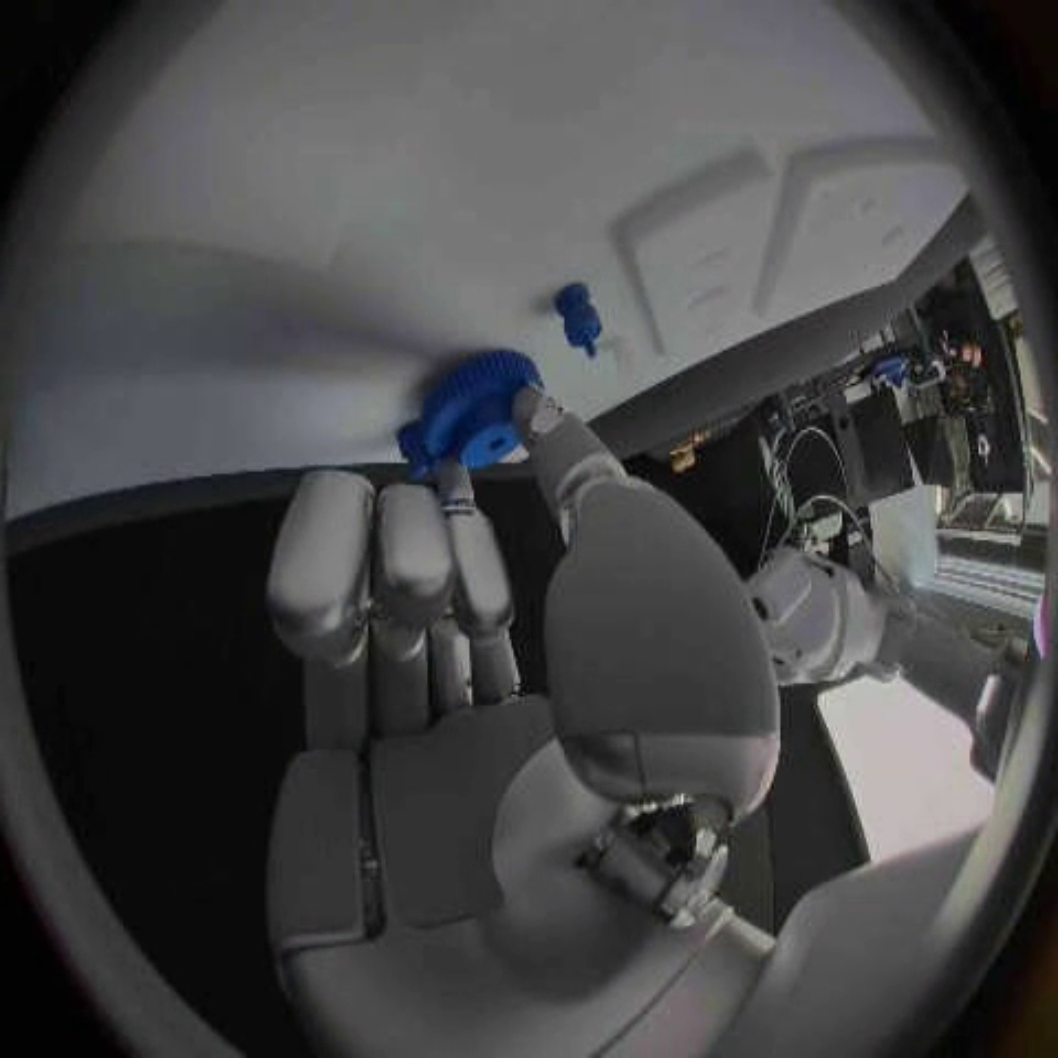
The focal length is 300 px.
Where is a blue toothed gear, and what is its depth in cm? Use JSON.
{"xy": [468, 417], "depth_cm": 12.3}
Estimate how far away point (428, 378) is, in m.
0.12
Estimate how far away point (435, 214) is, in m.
0.05
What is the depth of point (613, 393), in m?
0.21
